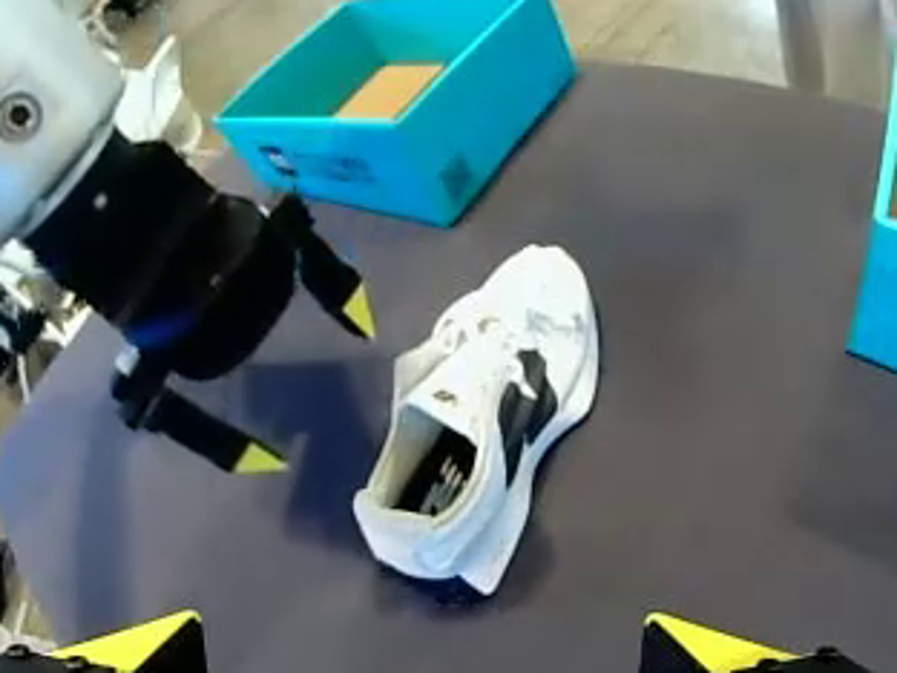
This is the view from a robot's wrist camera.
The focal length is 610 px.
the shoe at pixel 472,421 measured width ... 0.129 m.
